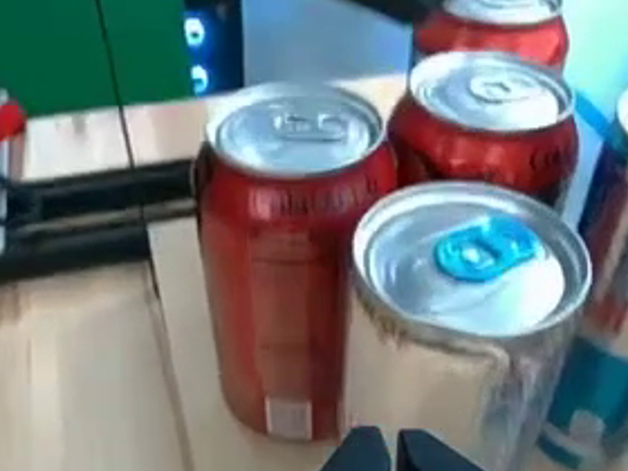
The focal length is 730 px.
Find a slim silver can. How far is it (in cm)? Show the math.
Location: (472, 261)
Edges: (353, 281), (562, 354)
Apparent size = √((562 − 353)² + (354 − 281)²) = 221 px
Actual size ≈ 4.6 cm
Depth = focal length × actual size ÷ apparent size = 730 × 4.6 ÷ 221 = 15.2 cm
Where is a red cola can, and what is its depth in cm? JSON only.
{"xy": [499, 14], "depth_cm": 28.0}
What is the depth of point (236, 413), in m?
0.282
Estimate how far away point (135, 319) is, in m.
0.396
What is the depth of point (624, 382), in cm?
23.9
